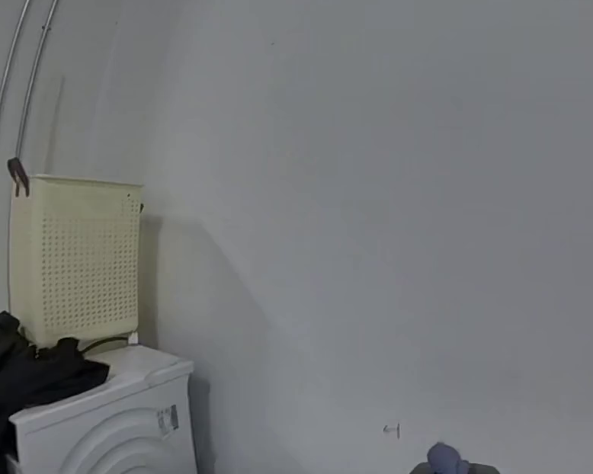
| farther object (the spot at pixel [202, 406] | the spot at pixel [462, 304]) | spot at pixel [202, 406] |
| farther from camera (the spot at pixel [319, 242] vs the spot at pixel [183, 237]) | spot at pixel [183, 237] |
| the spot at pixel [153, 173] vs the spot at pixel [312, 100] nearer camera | spot at pixel [312, 100] |
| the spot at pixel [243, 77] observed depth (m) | 1.29 |
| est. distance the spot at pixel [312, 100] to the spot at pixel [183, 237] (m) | 0.60 |
